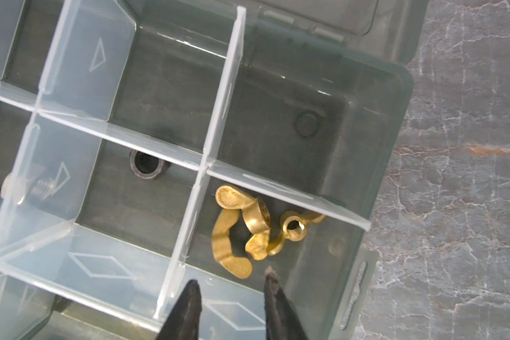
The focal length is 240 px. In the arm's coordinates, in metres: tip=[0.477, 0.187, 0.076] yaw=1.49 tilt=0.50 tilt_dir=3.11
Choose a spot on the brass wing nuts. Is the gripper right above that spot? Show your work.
Brass wing nuts: at (257, 219)
Where the gripper would land: (235, 252)
Gap right in the image ~ 0.012 m
Gap up in the image ~ 0.020 m
Image right, in the arm's axes = (cos(yaw), sin(yaw)) = (cos(1.49), sin(1.49)) = (0.081, 0.997)
Image up, in the arm's axes = (-sin(yaw), cos(yaw)) = (-0.997, 0.081)
Move = gap right * image right + gap up * image up = 0.012 * (0.081, 0.997) + 0.020 * (-0.997, 0.081) = (-0.019, 0.014) m
Target = tip + move = (0.477, 0.187) + (-0.019, 0.014) = (0.458, 0.201) m
Distance to move = sqrt((-0.019)**2 + 0.014**2) = 0.024 m
Lined up (within 0.02 m)? 0.024 >= 0.02, so no
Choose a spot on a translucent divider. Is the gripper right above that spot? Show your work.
Translucent divider: at (179, 249)
Where the gripper would land: (235, 252)
Gap right in the image ~ -0.023 m
Gap up in the image ~ 0.017 m
Image right, in the arm's axes = (cos(yaw), sin(yaw)) = (cos(1.49), sin(1.49)) = (0.081, 0.997)
Image up, in the arm's axes = (-sin(yaw), cos(yaw)) = (-0.997, 0.081)
Move = gap right * image right + gap up * image up = -0.023 * (0.081, 0.997) + 0.017 * (-0.997, 0.081) = (-0.019, -0.022) m
Target = tip + move = (0.477, 0.187) + (-0.019, -0.022) = (0.458, 0.165) m
Distance to move = sqrt((-0.019)**2 + (-0.022)**2) = 0.029 m
Lined up (within 0.02 m)? 0.029 >= 0.02, so no
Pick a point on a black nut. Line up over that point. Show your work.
Black nut: at (143, 165)
Where the gripper would land: (235, 252)
Gap right in the image ~ -0.058 m
Gap up in the image ~ 0.049 m
Image right, in the arm's axes = (cos(yaw), sin(yaw)) = (cos(1.49), sin(1.49)) = (0.081, 0.997)
Image up, in the arm's axes = (-sin(yaw), cos(yaw)) = (-0.997, 0.081)
Move = gap right * image right + gap up * image up = -0.058 * (0.081, 0.997) + 0.049 * (-0.997, 0.081) = (-0.054, -0.054) m
Target = tip + move = (0.477, 0.187) + (-0.054, -0.054) = (0.423, 0.133) m
Distance to move = sqrt((-0.054)**2 + (-0.054)**2) = 0.076 m
Lined up before moving (within 0.02 m)? 0.076 >= 0.02, so no
